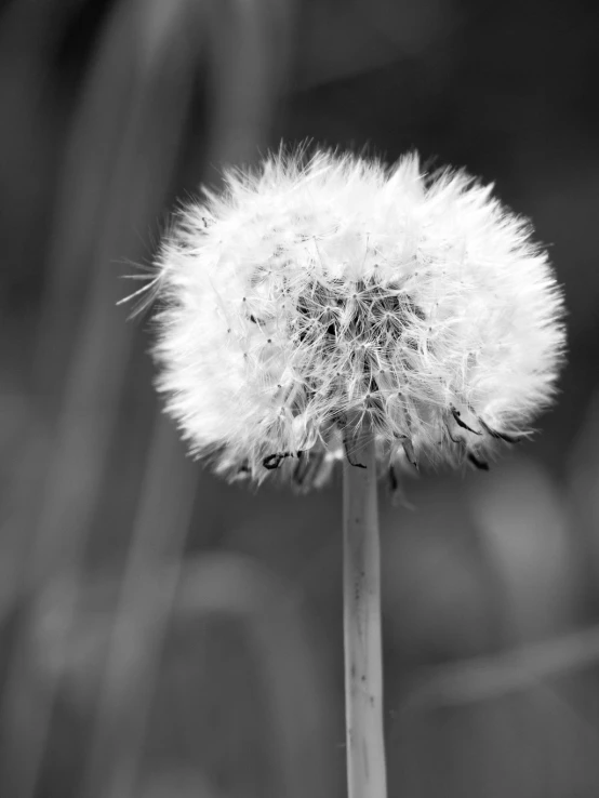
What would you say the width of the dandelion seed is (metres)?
0.044
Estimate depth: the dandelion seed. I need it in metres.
0.137
